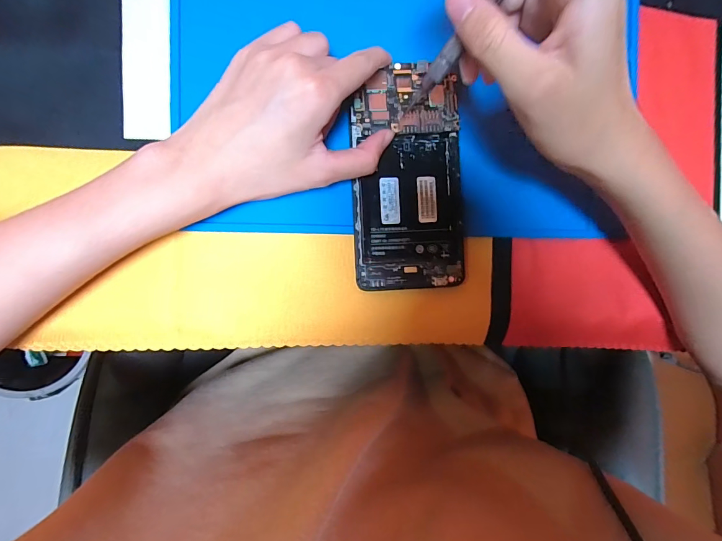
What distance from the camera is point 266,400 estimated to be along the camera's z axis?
312 millimetres

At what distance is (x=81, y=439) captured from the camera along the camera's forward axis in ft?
1.178

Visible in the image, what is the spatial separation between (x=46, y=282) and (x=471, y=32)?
0.240 metres

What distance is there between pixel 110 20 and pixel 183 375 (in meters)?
0.361

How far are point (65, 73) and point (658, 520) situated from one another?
42.6cm

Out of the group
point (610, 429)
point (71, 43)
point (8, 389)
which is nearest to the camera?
point (71, 43)

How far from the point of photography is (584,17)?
140mm

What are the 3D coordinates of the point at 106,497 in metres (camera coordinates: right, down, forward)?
(-0.145, 0.129, 0.207)

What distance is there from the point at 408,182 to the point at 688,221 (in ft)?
0.506

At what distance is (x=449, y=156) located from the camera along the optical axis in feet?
0.795

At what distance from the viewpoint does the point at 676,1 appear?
0.267 metres

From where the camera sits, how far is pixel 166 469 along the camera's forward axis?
24.4 centimetres

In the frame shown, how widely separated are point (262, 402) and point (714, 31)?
457 millimetres

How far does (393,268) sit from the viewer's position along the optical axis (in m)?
0.240

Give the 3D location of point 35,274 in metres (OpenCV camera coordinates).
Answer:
(-0.164, 0.002, 0.183)

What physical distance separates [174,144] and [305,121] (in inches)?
2.87

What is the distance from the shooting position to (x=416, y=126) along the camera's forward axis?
9.18 inches

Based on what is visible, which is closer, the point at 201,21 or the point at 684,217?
the point at 684,217

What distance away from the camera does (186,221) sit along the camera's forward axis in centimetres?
20.4

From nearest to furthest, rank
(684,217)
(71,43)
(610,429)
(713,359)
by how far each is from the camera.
(684,217), (71,43), (713,359), (610,429)

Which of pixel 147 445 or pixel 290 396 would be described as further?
pixel 290 396

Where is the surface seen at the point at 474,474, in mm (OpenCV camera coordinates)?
(87, 156, 276)
